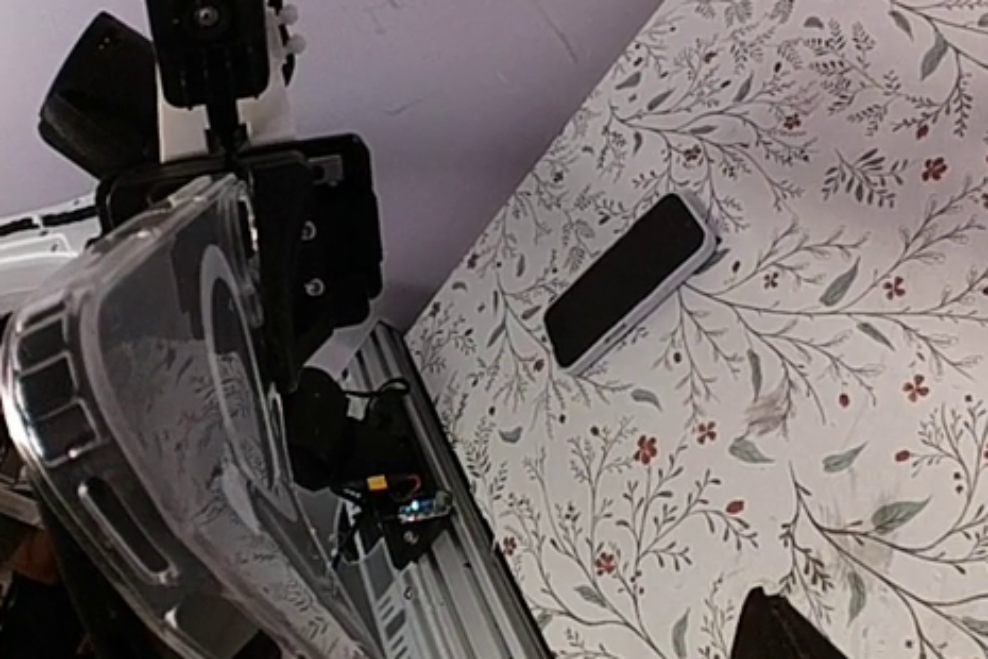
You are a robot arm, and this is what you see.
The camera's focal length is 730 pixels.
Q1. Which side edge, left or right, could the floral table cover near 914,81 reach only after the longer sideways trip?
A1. left

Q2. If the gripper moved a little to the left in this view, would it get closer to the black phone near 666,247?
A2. no

